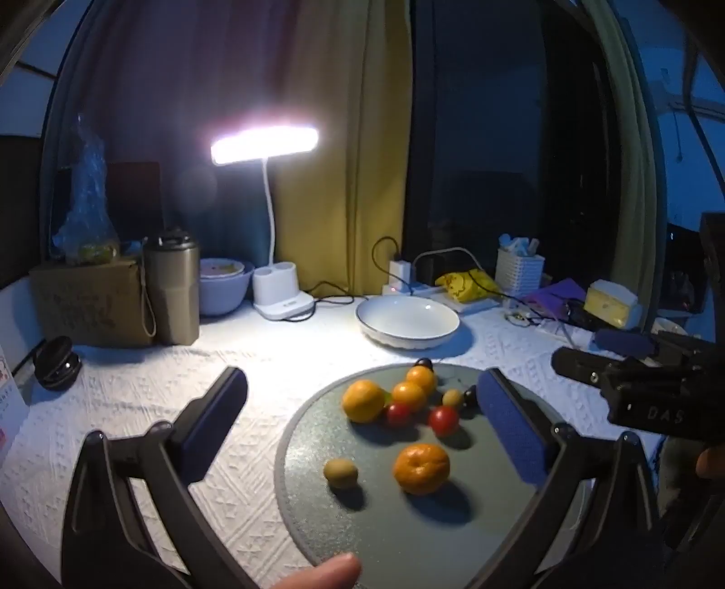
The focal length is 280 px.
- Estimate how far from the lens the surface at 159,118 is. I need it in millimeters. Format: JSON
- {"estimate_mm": 357}
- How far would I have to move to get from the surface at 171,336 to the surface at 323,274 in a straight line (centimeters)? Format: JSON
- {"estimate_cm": 33.7}
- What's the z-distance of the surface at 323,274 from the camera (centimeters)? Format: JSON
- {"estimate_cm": 58.7}
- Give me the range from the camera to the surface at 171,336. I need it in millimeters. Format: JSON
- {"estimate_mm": 333}
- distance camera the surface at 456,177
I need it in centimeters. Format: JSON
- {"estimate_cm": 67.1}
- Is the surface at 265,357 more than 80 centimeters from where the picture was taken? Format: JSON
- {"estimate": false}
